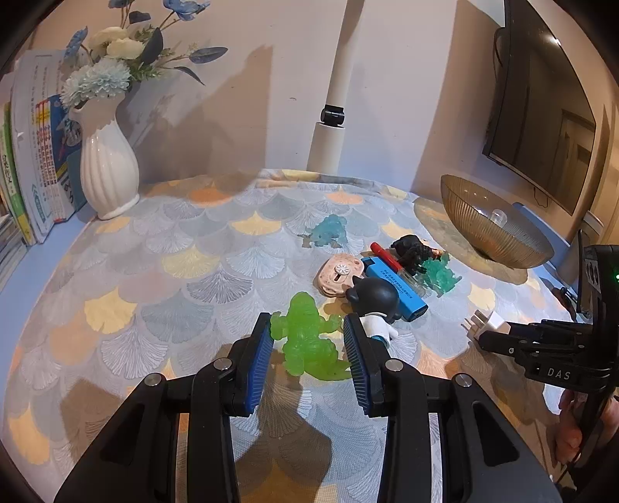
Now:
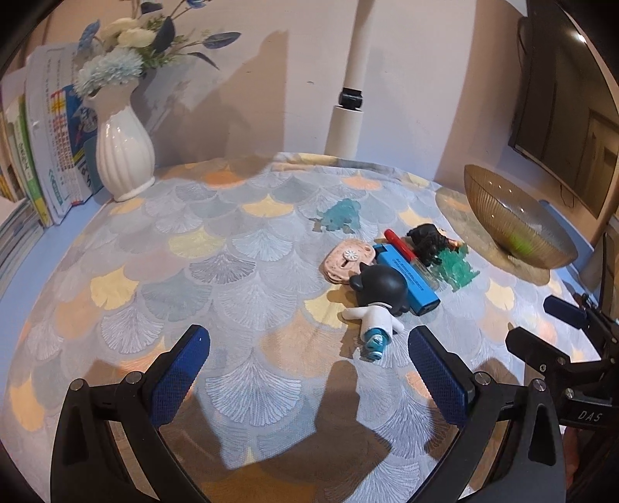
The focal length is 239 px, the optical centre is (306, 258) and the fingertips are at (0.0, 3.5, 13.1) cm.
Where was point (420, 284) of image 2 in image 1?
[408, 292]
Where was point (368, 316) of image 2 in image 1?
[367, 326]
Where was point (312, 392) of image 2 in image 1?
[323, 399]
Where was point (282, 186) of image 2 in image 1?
[269, 203]
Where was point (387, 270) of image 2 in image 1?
[379, 282]
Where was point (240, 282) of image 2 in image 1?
[240, 300]
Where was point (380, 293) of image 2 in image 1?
[375, 303]
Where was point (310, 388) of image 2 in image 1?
[320, 396]
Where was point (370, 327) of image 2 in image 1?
[370, 335]
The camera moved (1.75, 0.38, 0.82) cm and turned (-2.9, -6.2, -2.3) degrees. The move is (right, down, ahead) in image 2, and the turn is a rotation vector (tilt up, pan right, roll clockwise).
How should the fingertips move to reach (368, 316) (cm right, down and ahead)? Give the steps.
In image 1: (367, 326)
Lens distortion: small
Corrected for the turn = (367, 326) rotated by (2.9, 6.2, 2.3) degrees = (392, 318)
Disparity in x = 392 - 368 = 24 px
Pixels from centre = 392 - 306 = 86 px
Depth = (focal length * move right - pixels from centre * move ahead) / disparity = (239 * 1.75 - 86 * 0.82) / 24 = (418.25 - 70.52) / 24 = 347.73 / 24 = 14.5 cm
Right of the camera: about 4.0 cm
Down from the camera: about 3.7 cm
Offset = (right, down, depth) - fingertips = (4.0, 3.7, 14.5) - (0.0, 3.5, 13.1) = (4.0, 0.2, 1.4) cm
Between the fingers? maybe
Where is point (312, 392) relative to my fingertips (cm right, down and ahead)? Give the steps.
In image 1: (323, 399)
Lens distortion: large, but it has little effect on this depth
Corrected for the turn = (323, 399) rotated by (2.9, 6.2, 2.3) degrees = (343, 386)
Disparity in x = 343 - 312 = 31 px
Pixels from centre = 343 - 306 = 37 px
Depth = (focal length * move right - pixels from centre * move ahead) / disparity = (239 * 1.75 - 37 * 0.82) / 31 = (418.25 - 30.34) / 31 = 387.91 / 31 = 12.5 cm
Right of the camera: about 0.4 cm
Down from the camera: about 7.9 cm
Offset = (right, down, depth) - fingertips = (0.4, 7.9, 12.5) - (0.0, 3.5, 13.1) = (0.4, 4.4, -0.6) cm
Between the fingers? no
